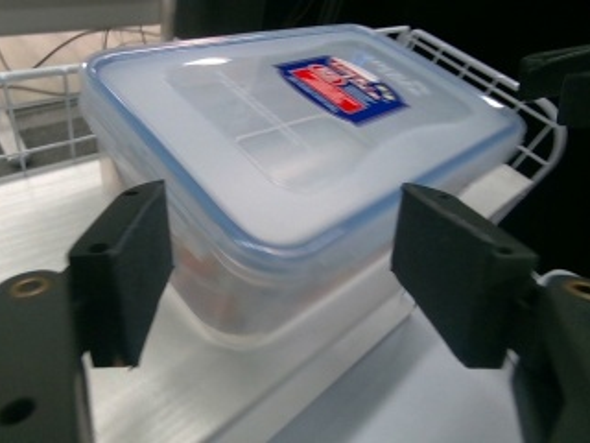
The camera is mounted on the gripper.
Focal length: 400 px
What's the as-the-crow-flies distance from point (222,176) to the red-and-blue label near (340,87)? Measure in centimeters. Answer in a sentence. Answer: Between point (222,176) and the red-and-blue label near (340,87), the distance is 8.9 cm.
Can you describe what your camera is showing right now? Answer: A clear plastic container with a blue-edged lid sits on a pale surface beside a white wire rack, with the dark jaws of my gripper on either side of it.
Please determine whether point (11,58) is closer to the camera than the red-and-blue label near (340,87). (yes/no) Answer: no
nearer the camera? point (161,322) or point (238,307)
Answer in a sentence. Answer: Of point (161,322) and point (238,307), the one in front from the camera's view is point (238,307).
Quick one: depth of point (270,333)? Measure in centimeters. Tell me briefly. Answer: Point (270,333) sits 16.0 cm from the camera.
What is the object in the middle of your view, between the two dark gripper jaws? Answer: It is a clear plastic storage container with a lid.
